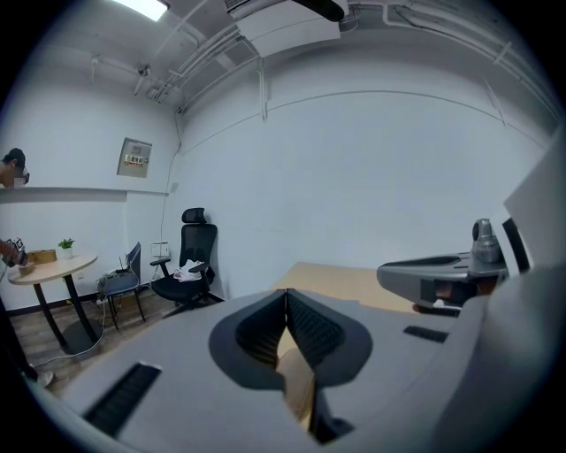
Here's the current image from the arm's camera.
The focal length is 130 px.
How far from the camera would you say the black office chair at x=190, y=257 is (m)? I'd estimate 1.284 metres.
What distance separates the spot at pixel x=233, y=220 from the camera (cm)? I'd say 121.6 centimetres.
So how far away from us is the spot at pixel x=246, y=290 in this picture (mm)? The spot at pixel x=246, y=290 sits about 1212 millimetres away.
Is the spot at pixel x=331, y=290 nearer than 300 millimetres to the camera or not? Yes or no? no
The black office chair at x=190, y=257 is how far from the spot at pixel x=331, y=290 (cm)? Straight line: 144.8 centimetres.
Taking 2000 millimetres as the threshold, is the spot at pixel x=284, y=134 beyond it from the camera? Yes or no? no
